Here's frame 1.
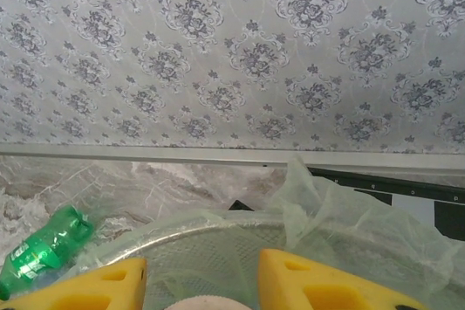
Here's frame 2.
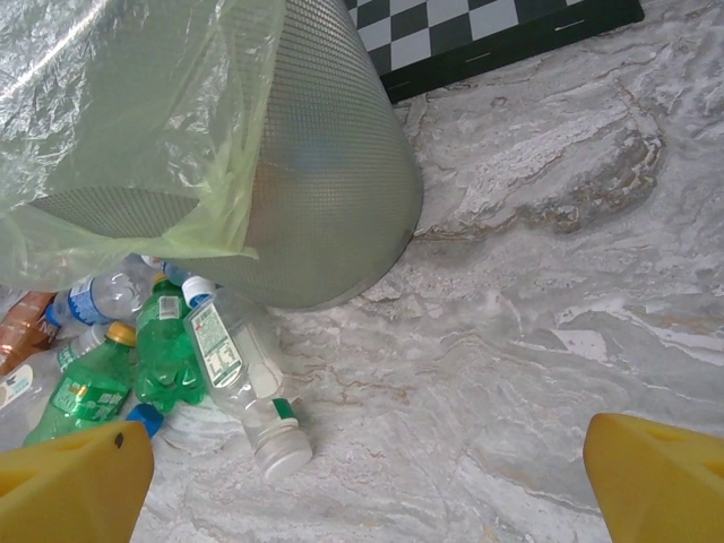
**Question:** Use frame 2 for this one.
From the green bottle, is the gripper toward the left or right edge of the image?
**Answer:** Right.

